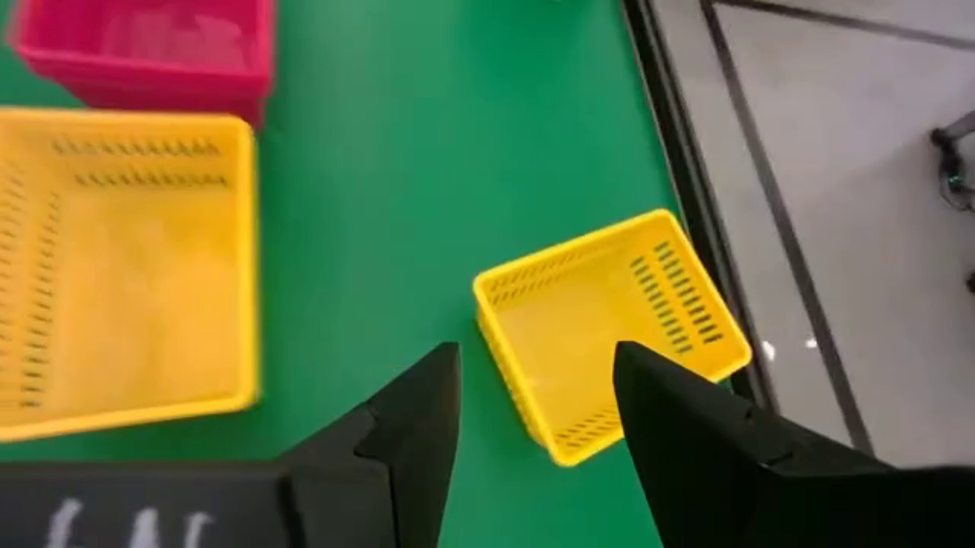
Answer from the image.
left or right of the gripper, the yellow basket @ (130,341)? Tell me briefly.
Left for the yellow basket @ (130,341).
Distance the end effector must still advance to come level with the yellow basket @ (130,341)? No need to be exact. Tell me briefly.
The yellow basket @ (130,341): 131 mm.
